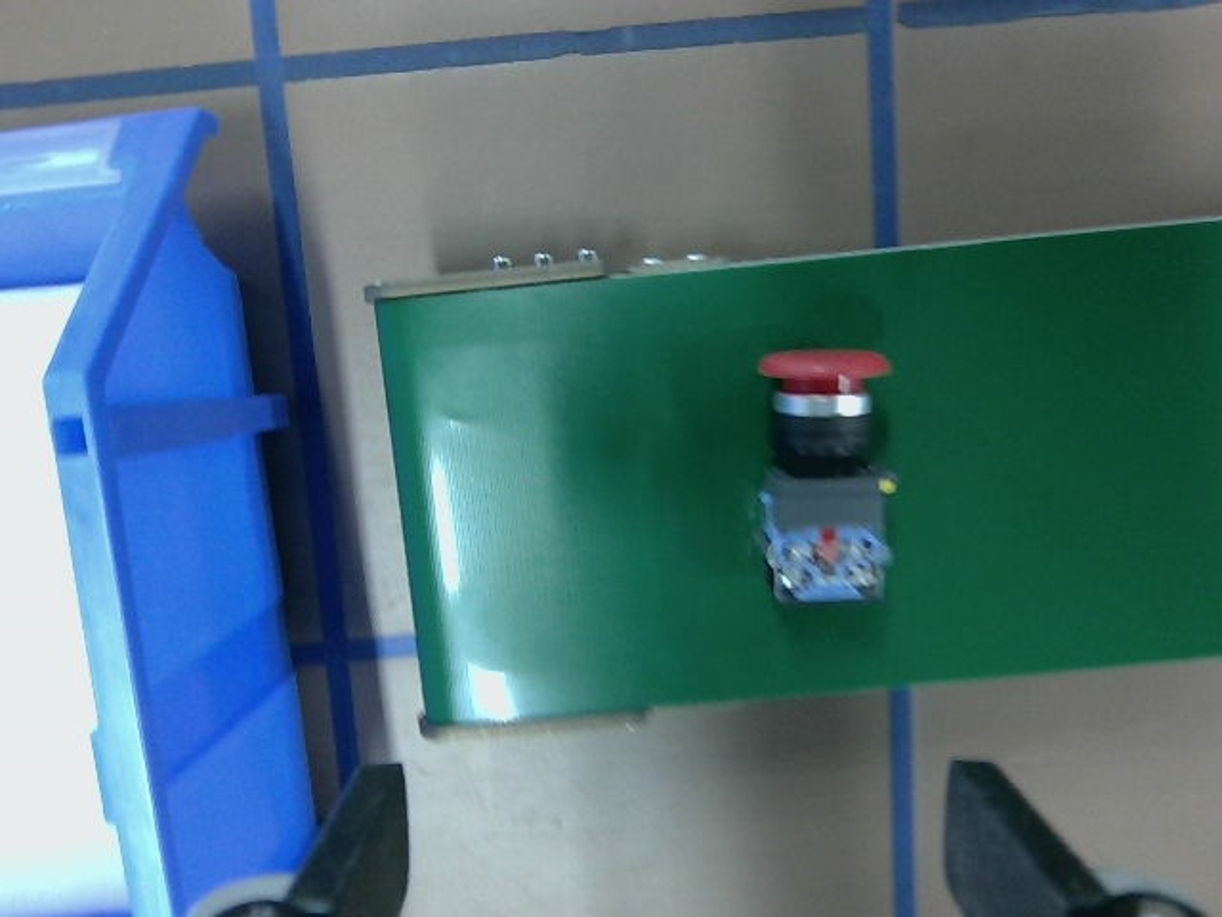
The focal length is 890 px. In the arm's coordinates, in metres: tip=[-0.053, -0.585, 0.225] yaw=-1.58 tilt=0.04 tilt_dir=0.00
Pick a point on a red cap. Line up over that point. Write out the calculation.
Red cap: at (804, 371)
Spot straight below the gripper: (655, 597)
Offset right in the image ≈ 0.049 m
Offset up in the image ≈ 0.076 m
Image right, in the arm's axes = (cos(yaw), sin(yaw)) = (cos(-1.58), sin(-1.58)) = (-0.009, -1.000)
Image up, in the arm's axes = (-sin(yaw), cos(yaw)) = (1.000, -0.009)
Move = offset right × image right + offset up × image up = 0.049 × (-0.009, -1.000) + 0.076 × (1.000, -0.009) = (0.076, -0.050) m
New position = tip + move = (-0.053, -0.585) + (0.076, -0.050) = (0.023, -0.635) m
Distance to move = √(0.076² + (-0.050)²) = 0.091 m
Lined up before the move (within 0.02 m)? 0.091 ≥ 0.02, so no
